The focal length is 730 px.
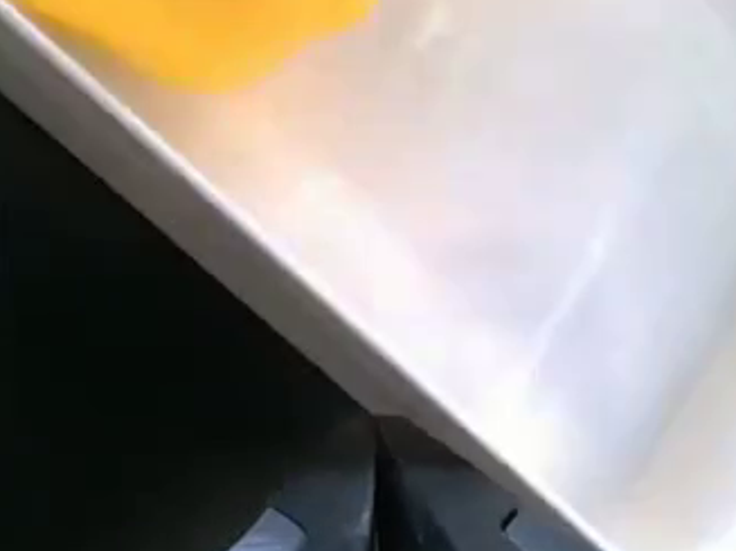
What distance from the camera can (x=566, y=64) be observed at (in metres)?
0.160

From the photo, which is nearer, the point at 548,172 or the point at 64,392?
the point at 64,392

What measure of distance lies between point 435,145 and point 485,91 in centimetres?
1.6

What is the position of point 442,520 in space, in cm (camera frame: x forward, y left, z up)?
(7.1, -0.7, -2.4)

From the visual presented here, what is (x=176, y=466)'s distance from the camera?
5.05 inches

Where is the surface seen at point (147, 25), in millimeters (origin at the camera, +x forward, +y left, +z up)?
(123, 37, 42)

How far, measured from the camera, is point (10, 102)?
0.400ft

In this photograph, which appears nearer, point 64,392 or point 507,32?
point 64,392

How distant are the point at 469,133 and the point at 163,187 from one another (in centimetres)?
6.7

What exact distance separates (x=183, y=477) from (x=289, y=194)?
0.055m

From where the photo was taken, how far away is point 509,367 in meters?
0.151

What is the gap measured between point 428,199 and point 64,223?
0.069 metres

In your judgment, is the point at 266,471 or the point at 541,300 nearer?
the point at 266,471

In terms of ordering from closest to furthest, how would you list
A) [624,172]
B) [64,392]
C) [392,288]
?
[64,392]
[392,288]
[624,172]

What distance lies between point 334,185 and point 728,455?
10.1 centimetres

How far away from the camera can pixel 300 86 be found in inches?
5.45

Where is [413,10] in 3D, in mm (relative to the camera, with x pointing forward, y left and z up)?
(148, -8, 52)

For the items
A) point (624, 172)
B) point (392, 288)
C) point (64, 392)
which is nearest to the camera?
point (64, 392)

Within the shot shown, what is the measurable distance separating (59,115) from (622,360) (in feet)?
0.400

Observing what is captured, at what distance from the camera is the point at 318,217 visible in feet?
0.453

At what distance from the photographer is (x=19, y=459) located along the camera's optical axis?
0.119 meters

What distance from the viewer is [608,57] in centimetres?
16.4

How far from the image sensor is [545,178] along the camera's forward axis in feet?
0.515
